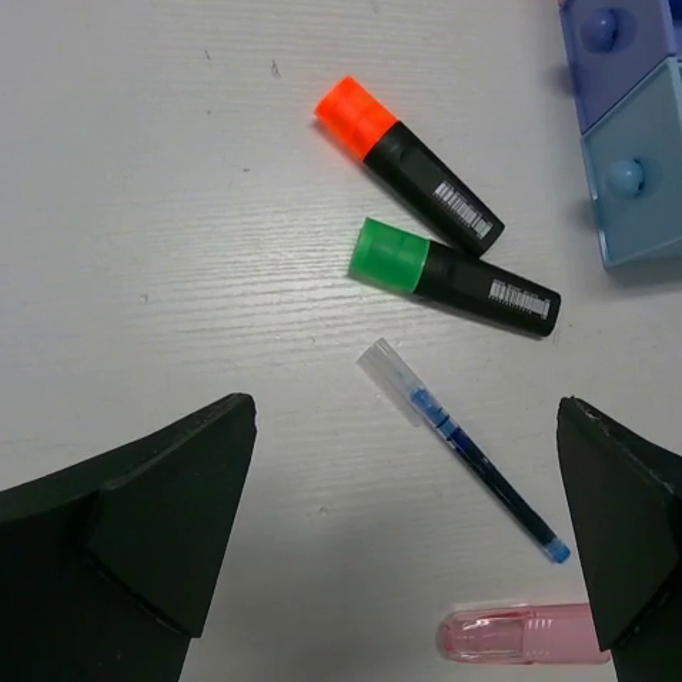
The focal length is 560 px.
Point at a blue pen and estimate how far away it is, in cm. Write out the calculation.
Position in the image: (381, 361)
Edges: (369, 349), (562, 561)
Span in pixels = sqrt((562 - 369)**2 + (561 - 349)**2) = 287 px
Actual span ~ 14.0 cm
Depth = focal length * actual span / span in pixels = 560 * 14.0 / 287 = 27.3 cm
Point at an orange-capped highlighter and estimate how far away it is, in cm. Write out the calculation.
Position in the image: (365, 126)
Edges: (330, 93), (491, 245)
Span in pixels = sqrt((491 - 330)**2 + (245 - 93)**2) = 221 px
Actual span ~ 10.3 cm
Depth = focal length * actual span / span in pixels = 560 * 10.3 / 221 = 26.1 cm
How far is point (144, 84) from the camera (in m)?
0.26
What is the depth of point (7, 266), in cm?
23.6
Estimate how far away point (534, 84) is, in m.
0.30
